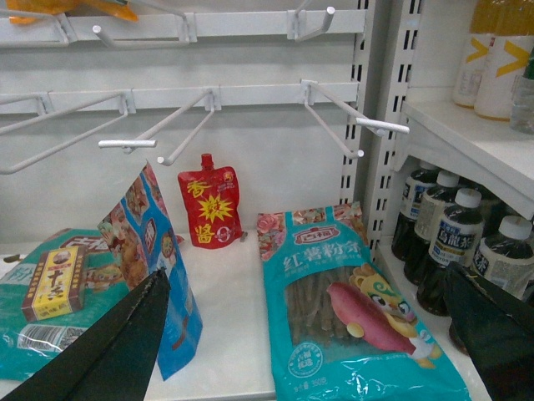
The distance from the fingertips to the teal noodle bag at (349, 340) is 0.32 m.
Only counting the approach direction, the teal pack at (28, 344) is forward of the fingertip plane by 0.17 m.
The planar move that aligns the end effector with the teal pack at (28, 344) is 0.28 m to the left and 0.25 m down.
